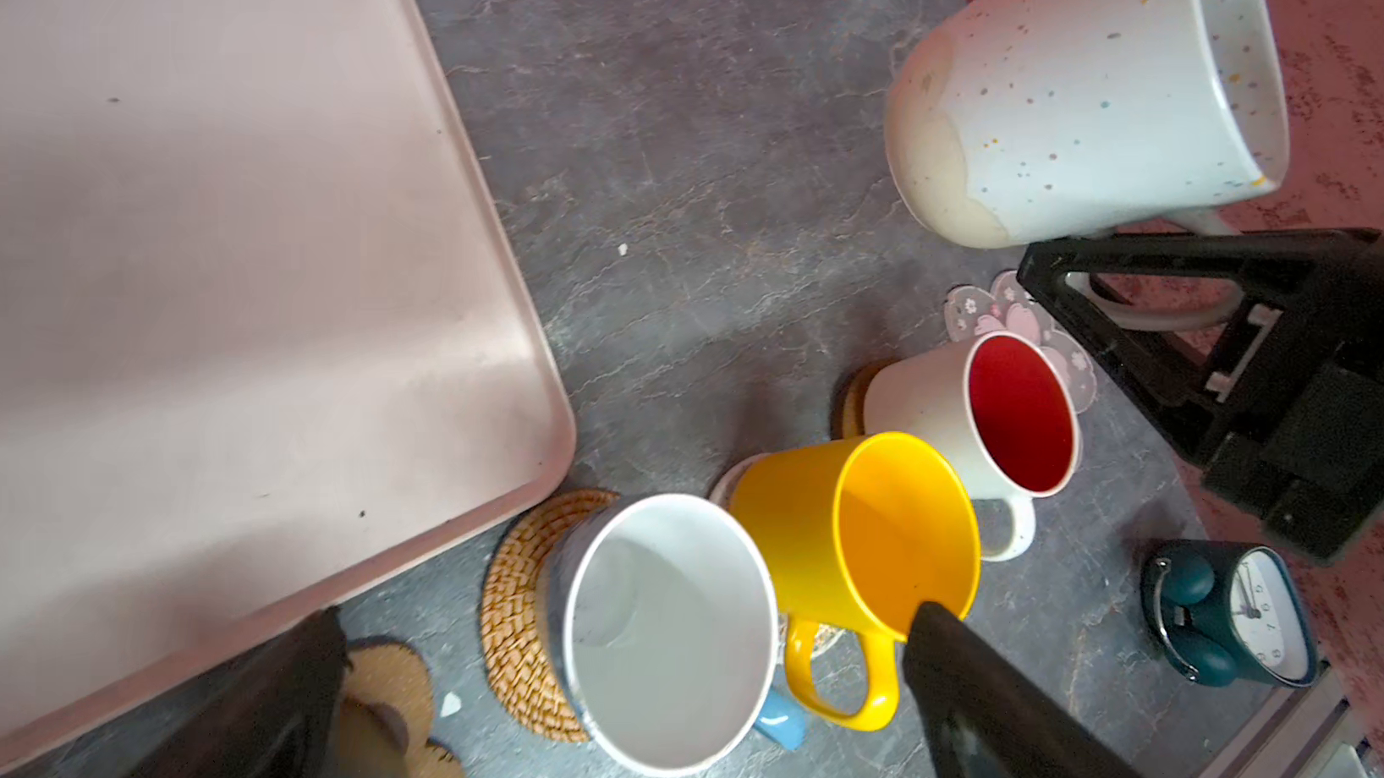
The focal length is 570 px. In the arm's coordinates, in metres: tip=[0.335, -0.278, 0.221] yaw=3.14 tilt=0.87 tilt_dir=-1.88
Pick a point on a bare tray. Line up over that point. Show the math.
Bare tray: pixel (83, 161)
Going straight down, the gripper lands at: (474, 577)
Error right in the image ≈ -0.194 m
Error up in the image ≈ 0.173 m
Image right, in the arm's axes = (cos(yaw), sin(yaw)) = (cos(3.14), sin(3.14)) = (-1.000, 0.002)
Image up, in the arm's axes = (-sin(yaw), cos(yaw)) = (-0.002, -1.000)
Move = error right · image right + error up · image up = -0.194 · (-1.000, 0.002) + 0.173 · (-0.002, -1.000) = (0.194, -0.173) m
New position = tip + move = (0.335, -0.278) + (0.194, -0.173) = (0.529, -0.451) m
Length of the move = √(0.194² + (-0.173)²) = 0.260 m
Lined up before moving (within 0.02 m)? 0.260 ≥ 0.02, so no
